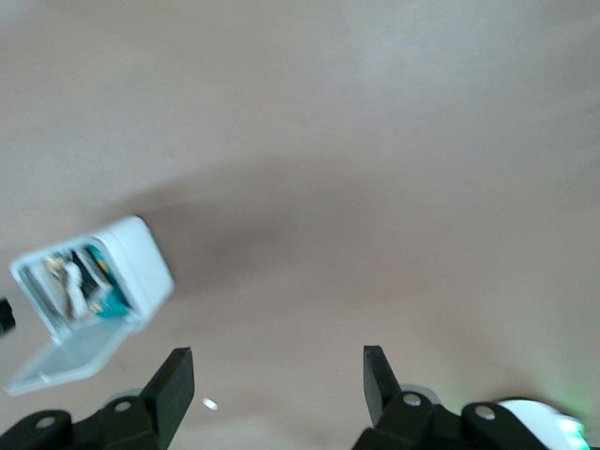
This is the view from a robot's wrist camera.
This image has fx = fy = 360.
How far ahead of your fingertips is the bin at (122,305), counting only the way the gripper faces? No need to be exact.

34 cm.

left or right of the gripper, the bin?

Left.

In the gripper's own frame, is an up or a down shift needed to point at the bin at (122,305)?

Down.

